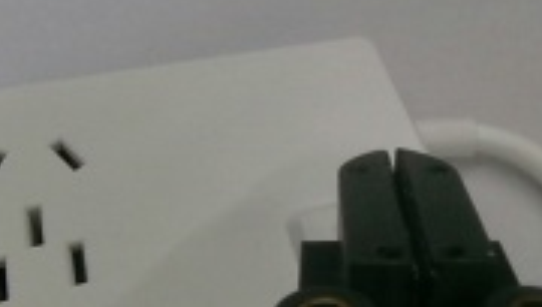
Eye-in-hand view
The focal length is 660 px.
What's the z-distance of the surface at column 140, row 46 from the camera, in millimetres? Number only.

178

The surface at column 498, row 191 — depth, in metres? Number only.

0.156

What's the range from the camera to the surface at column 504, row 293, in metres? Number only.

0.073

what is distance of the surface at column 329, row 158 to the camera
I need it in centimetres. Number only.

13.2

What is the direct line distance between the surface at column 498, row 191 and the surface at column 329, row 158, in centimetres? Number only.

5.1

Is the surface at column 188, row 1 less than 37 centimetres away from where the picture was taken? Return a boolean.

True

